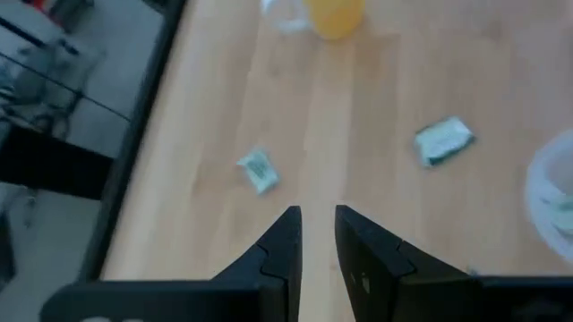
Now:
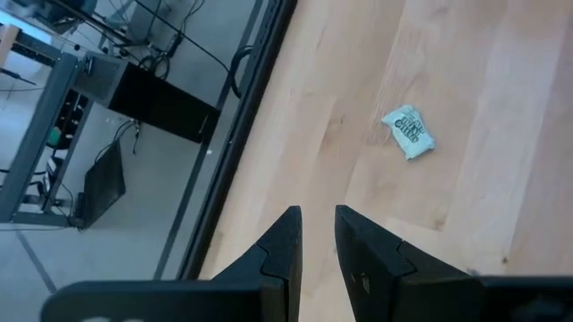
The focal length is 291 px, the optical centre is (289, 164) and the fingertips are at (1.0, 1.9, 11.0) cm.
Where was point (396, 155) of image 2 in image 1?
[250, 191]
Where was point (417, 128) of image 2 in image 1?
[265, 166]
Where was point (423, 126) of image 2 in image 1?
[268, 164]
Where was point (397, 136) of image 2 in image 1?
[250, 175]
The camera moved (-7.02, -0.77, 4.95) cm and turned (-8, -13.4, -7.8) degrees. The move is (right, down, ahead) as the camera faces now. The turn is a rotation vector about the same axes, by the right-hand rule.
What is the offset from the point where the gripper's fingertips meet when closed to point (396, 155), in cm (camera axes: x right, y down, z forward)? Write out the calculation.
Same point in image 1: (250, 191)
Lens distortion: small
Without the rotation = (250, 191) rotated by (8, 13.4, 7.8) degrees = (318, 149)
Shift in x = 318 − 396 = -78 px
Pixels from centre = 318 − 289 = 29 px
Depth = (focal length × move right − pixels from centre × move ahead) ÷ shift = (291 × (-7.02) − 29 × 4.95) ÷ (-78) = (-2042.82 − 143.55) ÷ (-78) = -2186.37 ÷ (-78) = 28.0 cm
Right of the camera = (x − centre x) × depth ÷ focal length = (396 − 289) × 28.0 ÷ 291 = 10.3 cm
Down from the camera = (y − centre y) × depth ÷ focal length = (155 − 164) × 28.0 ÷ 291 = -0.9 cm
From the fingertips = (right, down, depth) − fingertips = (10.3, -0.9, 28.0) − (1.0, 1.9, 11.0) = (9.3, -2.8, 17.0) cm
If I closed now, would that point be between the fingertips? no
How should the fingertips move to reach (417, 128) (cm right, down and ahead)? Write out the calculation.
Same point in image 1: (265, 166)
Lens distortion: small
Without the rotation = (265, 166) rotated by (8, 13.4, 7.8) degrees = (336, 126)
Shift in x = 336 − 417 = -81 px
Pixels from centre = 336 − 289 = 47 px
Depth = (focal length × move right − pixels from centre × move ahead) ÷ shift = (291 × (-7.02) − 47 × 4.95) ÷ (-81) = (-2042.82 − 232.65) ÷ (-81) = -2275.47 ÷ (-81) = 28.1 cm
Right of the camera ≈ 12.5 cm
Down from the camera ≈ -3.5 cm
From the fingertips = (right, down, depth) − fingertips = (12.5, -3.5, 28.1) − (1.0, 1.9, 11.0) = (11.5, -5.4, 17.1) cm
If I closed now, would that point be between the fingertips? no
